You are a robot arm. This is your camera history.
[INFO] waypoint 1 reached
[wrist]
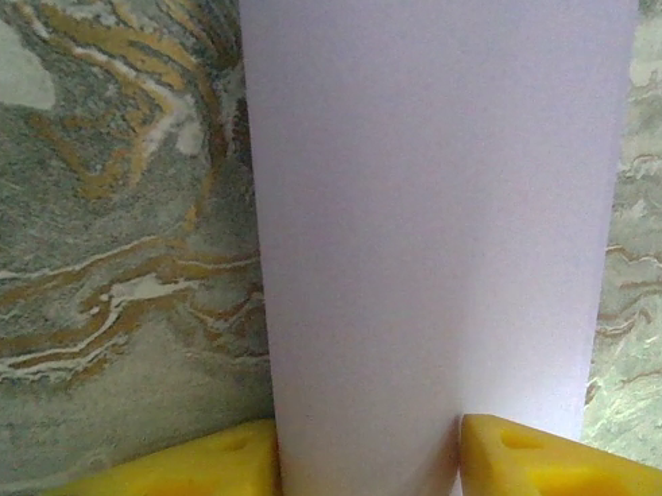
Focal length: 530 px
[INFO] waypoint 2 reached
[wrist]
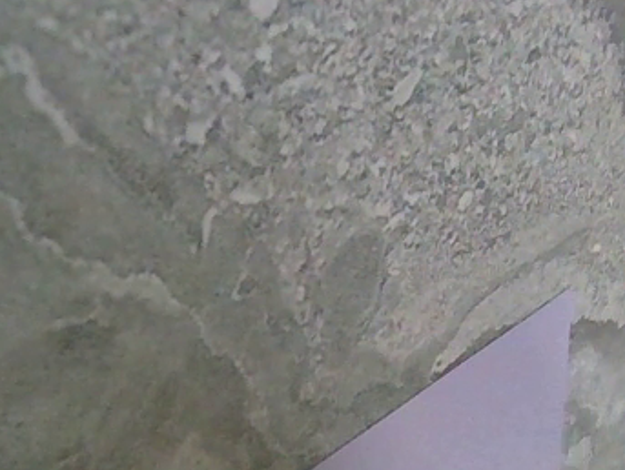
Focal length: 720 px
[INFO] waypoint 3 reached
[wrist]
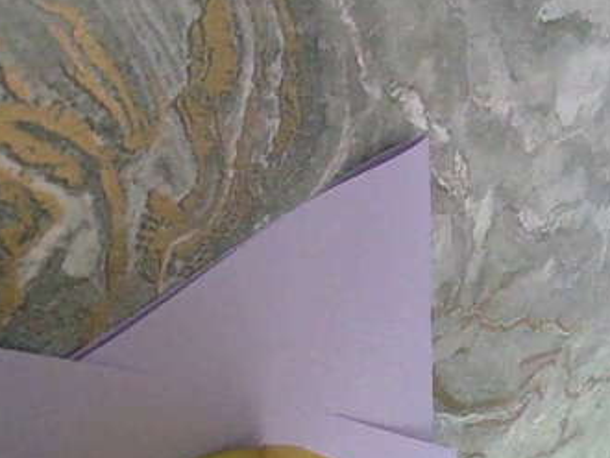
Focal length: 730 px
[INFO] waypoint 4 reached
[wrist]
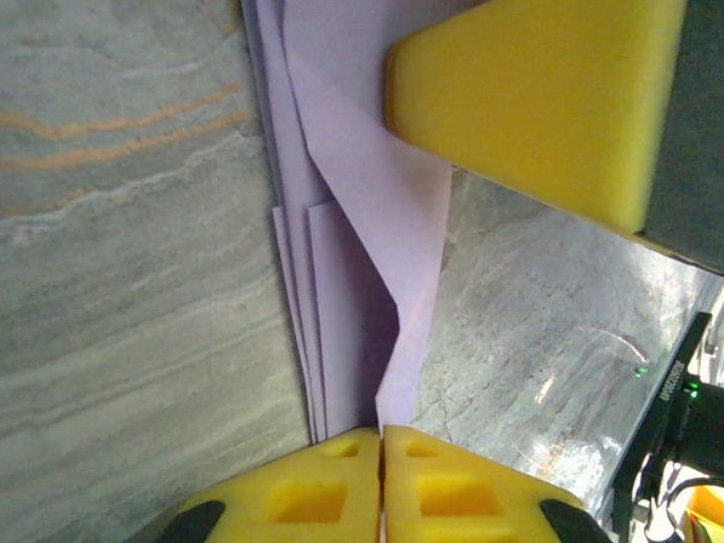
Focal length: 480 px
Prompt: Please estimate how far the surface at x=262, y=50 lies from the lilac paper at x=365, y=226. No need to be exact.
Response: Looks like 3 cm.

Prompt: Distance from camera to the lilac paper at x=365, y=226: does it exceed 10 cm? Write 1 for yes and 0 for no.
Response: 0

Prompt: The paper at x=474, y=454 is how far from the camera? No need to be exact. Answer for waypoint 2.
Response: I'd estimate 11 cm.

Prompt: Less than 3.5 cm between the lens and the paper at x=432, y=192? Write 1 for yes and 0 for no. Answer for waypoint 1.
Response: 0

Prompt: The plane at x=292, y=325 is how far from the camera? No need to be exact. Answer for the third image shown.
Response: Depth: 9 cm.

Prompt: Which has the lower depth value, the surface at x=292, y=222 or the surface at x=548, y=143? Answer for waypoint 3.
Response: The surface at x=292, y=222, it seems.

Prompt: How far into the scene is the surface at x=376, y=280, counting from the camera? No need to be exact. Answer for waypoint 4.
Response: Somewhere near 8 cm.

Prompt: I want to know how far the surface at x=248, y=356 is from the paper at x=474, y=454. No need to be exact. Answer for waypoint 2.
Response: Just about 6 cm.

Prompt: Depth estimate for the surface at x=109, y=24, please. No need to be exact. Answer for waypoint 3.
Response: Somewhere near 6 cm.

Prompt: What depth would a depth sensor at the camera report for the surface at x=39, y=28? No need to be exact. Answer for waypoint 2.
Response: Close to 5 cm.

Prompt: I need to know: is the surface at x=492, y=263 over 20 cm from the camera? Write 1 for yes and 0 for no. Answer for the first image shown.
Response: 0

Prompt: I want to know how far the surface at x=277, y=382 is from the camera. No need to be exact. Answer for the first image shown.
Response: Maybe 9 cm.

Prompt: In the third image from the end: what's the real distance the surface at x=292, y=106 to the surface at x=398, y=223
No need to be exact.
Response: Around 2 cm, point to point.

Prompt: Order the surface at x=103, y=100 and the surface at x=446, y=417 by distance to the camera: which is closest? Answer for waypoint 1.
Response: The surface at x=103, y=100, it seems.

